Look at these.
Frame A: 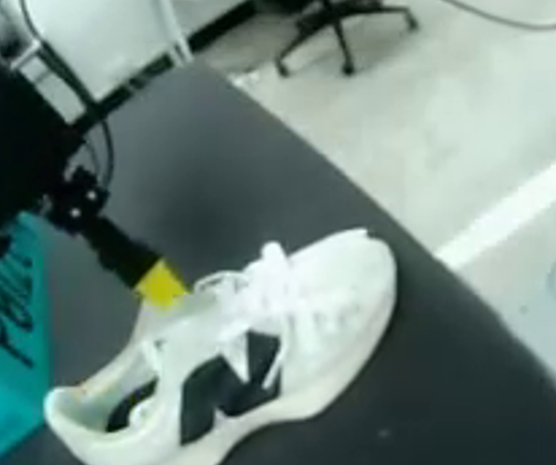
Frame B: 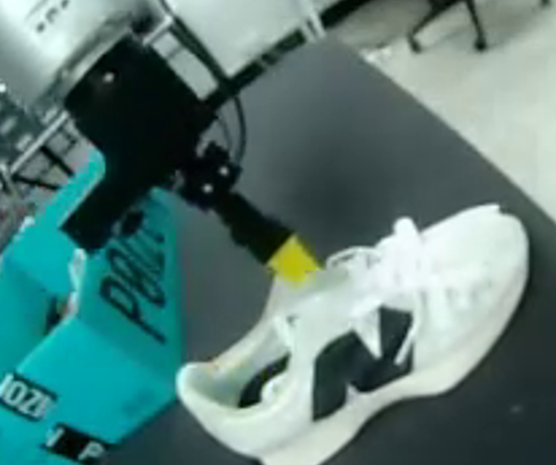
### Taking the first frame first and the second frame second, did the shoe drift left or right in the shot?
Right

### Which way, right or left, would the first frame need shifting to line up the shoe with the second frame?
Right

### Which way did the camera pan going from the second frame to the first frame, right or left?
Right

